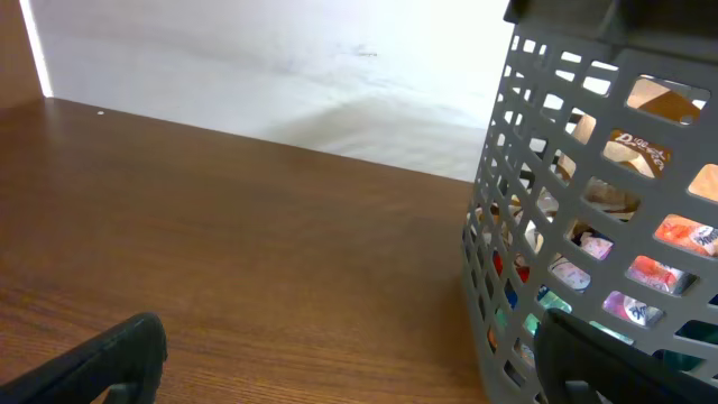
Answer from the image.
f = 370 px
1. Estimate how far from the lens the point at (417, 380) is. I need it in mm. Roughly is fine. Just the number.
281
2. Estimate, in the real 3D scene, the distance from the point at (352, 21) to the point at (343, 157). I need it in mm. Roughly is fine. Just the number.
211
3. how far is it the point at (417, 380) to the point at (204, 253)
I need it in mm. Roughly is fine. Just the number.
231
